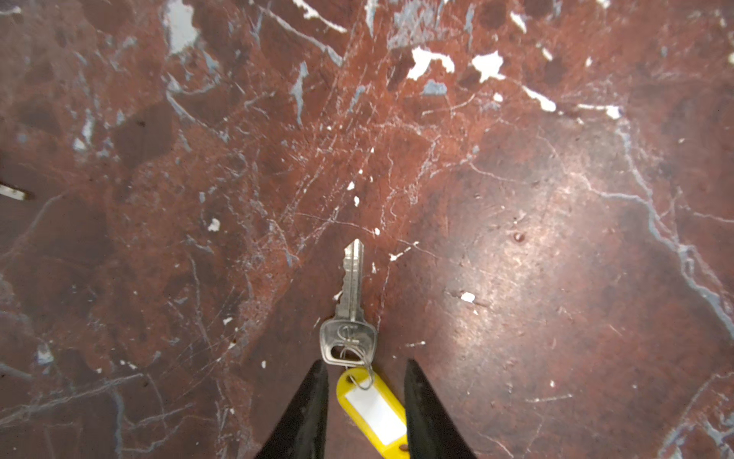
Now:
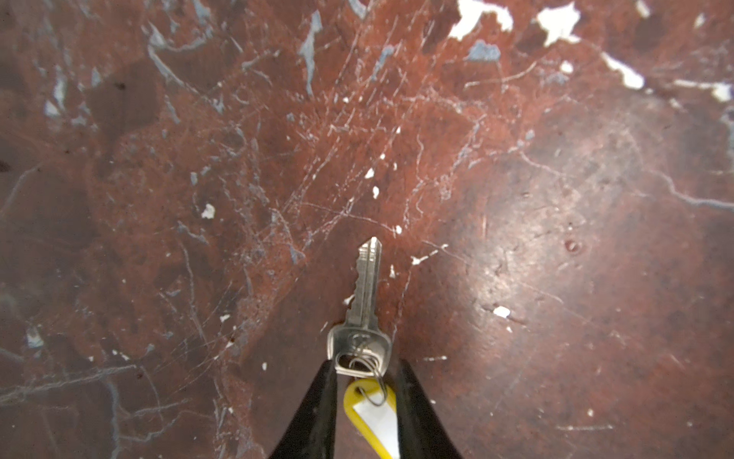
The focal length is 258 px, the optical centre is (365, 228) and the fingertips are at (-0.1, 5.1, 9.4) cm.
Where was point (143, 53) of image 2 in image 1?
[161, 97]
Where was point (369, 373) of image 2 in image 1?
[358, 361]
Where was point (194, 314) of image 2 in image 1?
[199, 319]
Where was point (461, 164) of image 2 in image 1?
[424, 175]
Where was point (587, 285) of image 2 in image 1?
[534, 269]
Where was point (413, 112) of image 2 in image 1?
[383, 135]
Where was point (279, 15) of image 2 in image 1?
[274, 65]
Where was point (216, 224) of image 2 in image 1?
[221, 235]
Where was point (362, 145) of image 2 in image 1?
[344, 163]
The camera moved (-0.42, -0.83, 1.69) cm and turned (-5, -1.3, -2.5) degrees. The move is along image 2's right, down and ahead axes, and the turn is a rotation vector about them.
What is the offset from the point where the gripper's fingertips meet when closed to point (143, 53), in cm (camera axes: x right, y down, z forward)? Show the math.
Match in image 1: (161, 97)
Lens distortion: small
Without the rotation = (161, 97) rotated by (5, 1.3, 2.5) degrees = (167, 61)
Shift in x = 167 - 143 = 24 px
Pixels from centre = 167 - 365 = -198 px
Depth = (focal length * move right - pixels from centre * move ahead) / shift = (258 * (-0.42) - (-198) * 1.69) / 24 = (-108.36 - (-334.62)) / 24 = 226.26 / 24 = 9.4 cm
Right of the camera ≈ -8.1 cm
Down from the camera ≈ -6.0 cm
From the fingertips = (right, down, depth) - fingertips = (-8.1, -6.0, 9.4) - (-0.1, 5.1, 9.4) = (-8.0, -11.1, 0.0) cm
If I closed now, would that point be between the fingertips? no
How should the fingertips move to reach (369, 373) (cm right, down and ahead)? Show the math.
Match in image 1: (358, 361)
Lens distortion: small
Without the rotation = (358, 361) rotated by (5, 1.3, 2.5) degrees = (359, 333)
Shift in y = 333 - 373 = -40 px
Pixels from centre = 333 - 228 = 105 px
Depth = (focal length * move down - pixels from centre * move ahead) / shift = (258 * (-0.83) - 105 * 1.69) / (-40) = (-214.14 - 177.45) / (-40) = -391.59 / (-40) = 9.8 cm
Right of the camera ≈ 0.1 cm
Down from the camera ≈ 5.1 cm
From the fingertips = (right, down, depth) - fingertips = (0.1, 5.1, 9.8) - (-0.1, 5.1, 9.4) = (0.2, 0.0, 0.4) cm
If I closed now, would that point be between the fingertips? yes
